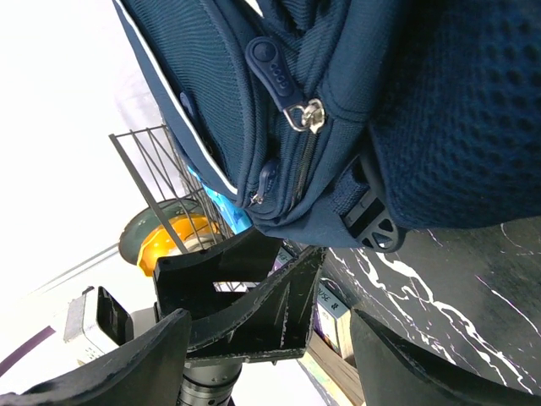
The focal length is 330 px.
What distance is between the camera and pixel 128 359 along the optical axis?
5.2 centimetres

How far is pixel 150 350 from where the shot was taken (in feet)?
0.20

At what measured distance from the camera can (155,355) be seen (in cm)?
6.2

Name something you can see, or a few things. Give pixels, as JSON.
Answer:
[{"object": "black buckle", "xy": [372, 224]}]

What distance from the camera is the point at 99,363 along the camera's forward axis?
1.92 inches

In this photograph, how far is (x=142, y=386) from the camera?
2.44 inches
